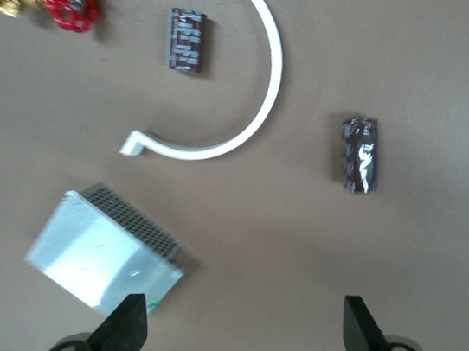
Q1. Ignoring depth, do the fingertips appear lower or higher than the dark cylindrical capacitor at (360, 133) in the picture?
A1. The fingertips are lower in the picture.

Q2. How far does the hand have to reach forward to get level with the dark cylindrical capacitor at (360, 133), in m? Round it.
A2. About 0.12 m, forward only.

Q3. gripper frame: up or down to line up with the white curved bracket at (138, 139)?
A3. Move up.

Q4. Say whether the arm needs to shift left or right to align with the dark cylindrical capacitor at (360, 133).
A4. Right, that's it.

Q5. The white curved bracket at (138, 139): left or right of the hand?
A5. Looks like left.

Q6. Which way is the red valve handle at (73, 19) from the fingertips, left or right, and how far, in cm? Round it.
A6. Around 14 cm to the left.

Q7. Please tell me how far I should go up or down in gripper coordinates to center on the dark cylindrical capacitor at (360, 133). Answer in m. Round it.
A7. The gripper should go 0.10 m up.

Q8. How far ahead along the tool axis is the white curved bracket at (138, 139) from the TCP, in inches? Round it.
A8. 6 in more.

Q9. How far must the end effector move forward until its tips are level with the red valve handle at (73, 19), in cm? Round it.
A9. 11 cm in the pointing direction.

